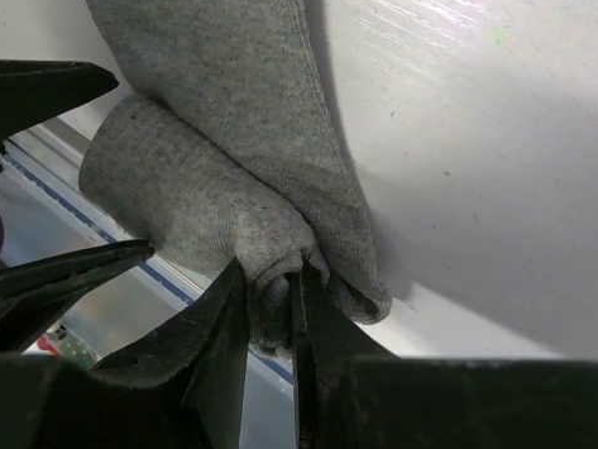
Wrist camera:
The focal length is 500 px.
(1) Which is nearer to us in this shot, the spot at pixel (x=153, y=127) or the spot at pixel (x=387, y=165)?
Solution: spot at pixel (x=387, y=165)
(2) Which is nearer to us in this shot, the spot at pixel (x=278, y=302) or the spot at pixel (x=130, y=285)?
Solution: spot at pixel (x=278, y=302)
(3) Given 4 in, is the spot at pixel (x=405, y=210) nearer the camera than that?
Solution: Nope.
